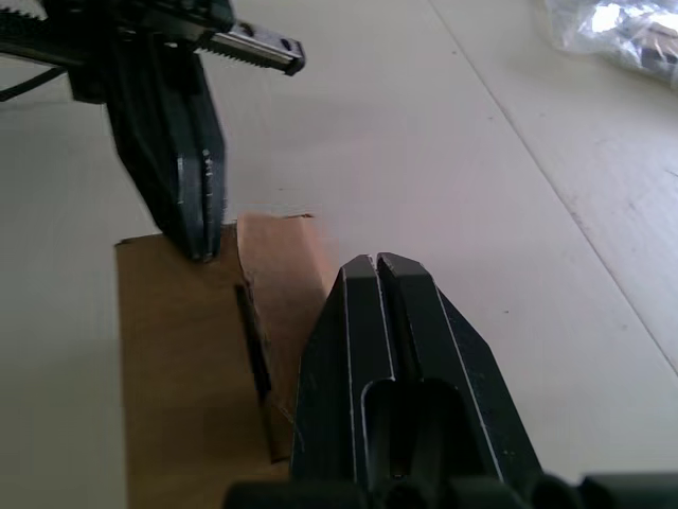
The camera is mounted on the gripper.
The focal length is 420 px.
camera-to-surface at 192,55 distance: 14.6 cm
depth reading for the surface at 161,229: 13.2 cm
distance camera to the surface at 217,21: 14.4 cm
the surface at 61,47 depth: 13.5 cm
